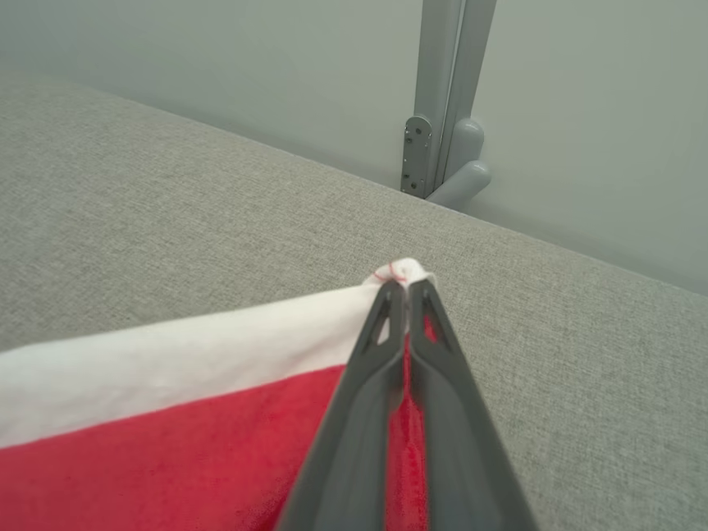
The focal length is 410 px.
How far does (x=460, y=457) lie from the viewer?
0.200 feet

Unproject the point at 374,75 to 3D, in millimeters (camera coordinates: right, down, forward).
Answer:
(25, -230, 486)

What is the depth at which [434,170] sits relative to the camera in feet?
1.838

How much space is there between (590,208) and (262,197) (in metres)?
0.428

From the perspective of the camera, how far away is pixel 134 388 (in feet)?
0.503

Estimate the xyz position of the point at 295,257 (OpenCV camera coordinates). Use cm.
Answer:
(-2.9, -0.4, 21.0)

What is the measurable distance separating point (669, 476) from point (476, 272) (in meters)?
0.117

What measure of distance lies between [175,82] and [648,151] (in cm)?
68.2

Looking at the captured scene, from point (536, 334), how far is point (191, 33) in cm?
61.6

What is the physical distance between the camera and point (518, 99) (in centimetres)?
43.2

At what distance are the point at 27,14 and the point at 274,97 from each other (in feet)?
1.698

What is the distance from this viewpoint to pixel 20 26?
0.762 m

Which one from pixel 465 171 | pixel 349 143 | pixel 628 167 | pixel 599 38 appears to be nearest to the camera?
pixel 599 38

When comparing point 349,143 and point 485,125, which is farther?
point 349,143

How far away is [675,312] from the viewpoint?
0.651 feet

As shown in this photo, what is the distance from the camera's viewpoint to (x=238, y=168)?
0.851ft

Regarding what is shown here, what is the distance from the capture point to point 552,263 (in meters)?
0.218

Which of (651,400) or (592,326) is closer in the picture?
(651,400)

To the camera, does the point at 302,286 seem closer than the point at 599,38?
Yes

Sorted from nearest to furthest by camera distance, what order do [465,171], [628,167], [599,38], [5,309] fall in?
[5,309] < [599,38] < [628,167] < [465,171]

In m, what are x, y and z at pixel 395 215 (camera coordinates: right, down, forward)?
(0.024, -0.029, 0.237)

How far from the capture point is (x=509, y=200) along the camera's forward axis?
0.540 m

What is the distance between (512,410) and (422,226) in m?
0.111
